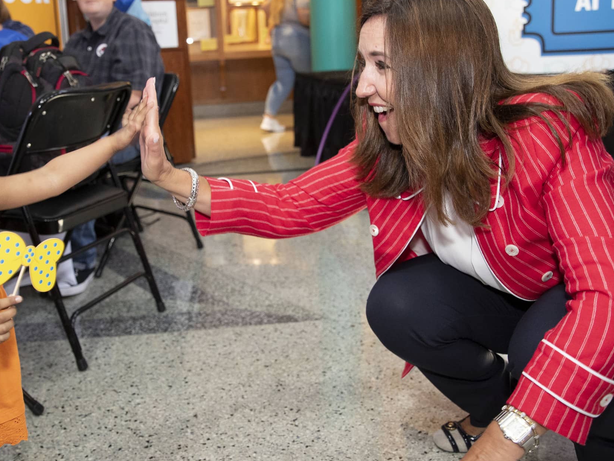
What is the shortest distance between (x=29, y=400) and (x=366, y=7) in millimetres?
1360

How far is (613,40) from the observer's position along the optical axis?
12.7ft

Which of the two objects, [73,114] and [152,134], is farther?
[73,114]

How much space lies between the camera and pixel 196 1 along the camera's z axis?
8920 millimetres

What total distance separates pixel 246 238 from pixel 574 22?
221 centimetres

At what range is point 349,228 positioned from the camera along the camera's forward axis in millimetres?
3615

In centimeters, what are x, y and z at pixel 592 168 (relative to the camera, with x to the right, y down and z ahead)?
(49, -11, 117)

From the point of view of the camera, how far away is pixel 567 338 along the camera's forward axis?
1.04m

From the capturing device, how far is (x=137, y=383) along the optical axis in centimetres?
202

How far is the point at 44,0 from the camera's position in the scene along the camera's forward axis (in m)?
4.37

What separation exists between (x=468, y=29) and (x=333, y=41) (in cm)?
453

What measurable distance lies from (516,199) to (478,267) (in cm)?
23

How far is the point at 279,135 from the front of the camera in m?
7.18

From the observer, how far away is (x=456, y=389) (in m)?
1.54

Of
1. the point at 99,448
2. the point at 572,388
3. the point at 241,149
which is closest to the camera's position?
the point at 572,388

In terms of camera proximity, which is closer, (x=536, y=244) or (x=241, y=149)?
(x=536, y=244)

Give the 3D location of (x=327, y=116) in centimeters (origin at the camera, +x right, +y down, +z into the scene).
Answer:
(15, -85, 497)

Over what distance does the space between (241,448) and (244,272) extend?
1387 mm

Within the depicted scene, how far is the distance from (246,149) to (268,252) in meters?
3.10

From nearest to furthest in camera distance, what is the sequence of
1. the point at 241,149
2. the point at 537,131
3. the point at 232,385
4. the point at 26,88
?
1. the point at 537,131
2. the point at 232,385
3. the point at 26,88
4. the point at 241,149

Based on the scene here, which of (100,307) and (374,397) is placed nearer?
(374,397)

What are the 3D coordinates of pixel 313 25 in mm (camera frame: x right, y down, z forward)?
(54, -1728, 5643)

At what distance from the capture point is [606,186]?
1163 millimetres
